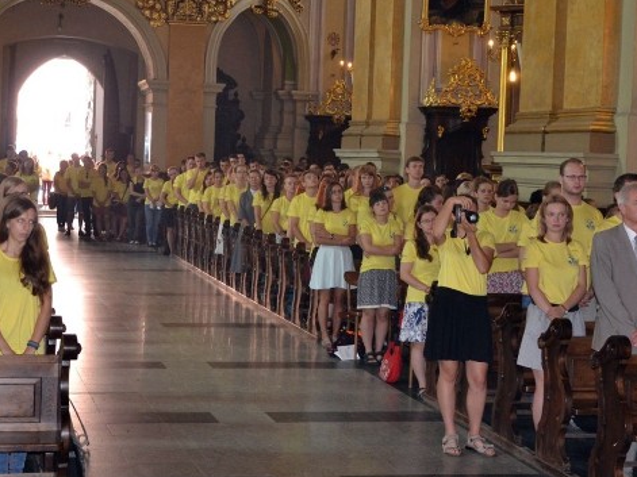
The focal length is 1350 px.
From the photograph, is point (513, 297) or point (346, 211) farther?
point (346, 211)

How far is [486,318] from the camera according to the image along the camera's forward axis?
8.97m

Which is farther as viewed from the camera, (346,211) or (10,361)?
(346,211)

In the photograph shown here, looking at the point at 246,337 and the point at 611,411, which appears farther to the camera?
the point at 246,337

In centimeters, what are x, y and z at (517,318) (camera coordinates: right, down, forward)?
(140, 56, 962)

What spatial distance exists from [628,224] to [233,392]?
12.8ft

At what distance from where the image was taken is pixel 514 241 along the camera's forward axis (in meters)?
11.0

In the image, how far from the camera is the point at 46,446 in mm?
6856

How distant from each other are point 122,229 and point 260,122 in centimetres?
678

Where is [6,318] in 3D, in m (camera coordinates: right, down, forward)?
(-1.72, 0.44, 7.37)

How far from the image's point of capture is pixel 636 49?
12873mm

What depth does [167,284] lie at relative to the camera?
18.9m

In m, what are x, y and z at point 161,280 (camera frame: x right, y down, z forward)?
(-2.26, 0.61, 19.42)

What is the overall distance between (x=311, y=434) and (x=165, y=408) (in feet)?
4.14

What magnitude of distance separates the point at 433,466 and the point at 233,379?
3184 mm

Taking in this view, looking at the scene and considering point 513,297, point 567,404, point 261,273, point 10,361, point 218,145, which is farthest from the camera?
point 218,145

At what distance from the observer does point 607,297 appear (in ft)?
26.8

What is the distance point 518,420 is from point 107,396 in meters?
3.13

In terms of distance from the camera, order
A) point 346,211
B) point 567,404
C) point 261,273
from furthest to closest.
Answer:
point 261,273, point 346,211, point 567,404

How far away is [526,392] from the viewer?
10.6 m

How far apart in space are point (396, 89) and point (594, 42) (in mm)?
6289

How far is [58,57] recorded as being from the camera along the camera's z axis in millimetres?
32189

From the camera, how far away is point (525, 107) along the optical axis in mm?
14524
